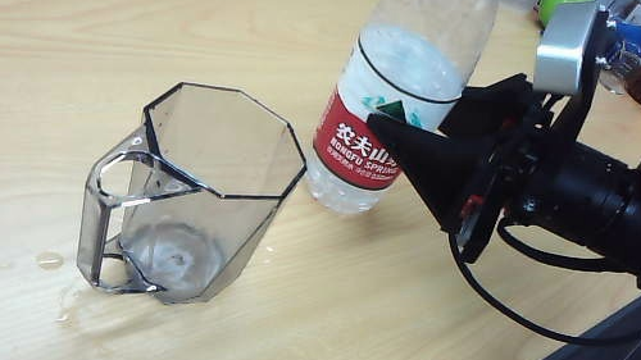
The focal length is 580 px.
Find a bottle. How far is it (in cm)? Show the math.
Location: (401, 72)
Opposite edges: (360, 31), (465, 84)
Size in pixels = √((465 − 360)² + (84 − 31)²) = 118 px
Actual size ≈ 7.3 cm
Distance from the camera = focal length × actual size ÷ size in pixels = 580 × 7.3 ÷ 118 = 35.9 cm
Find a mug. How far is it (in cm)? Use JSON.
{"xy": [196, 194], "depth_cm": 25.5}
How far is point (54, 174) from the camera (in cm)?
35.5
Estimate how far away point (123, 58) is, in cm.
45.6
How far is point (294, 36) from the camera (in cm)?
59.9
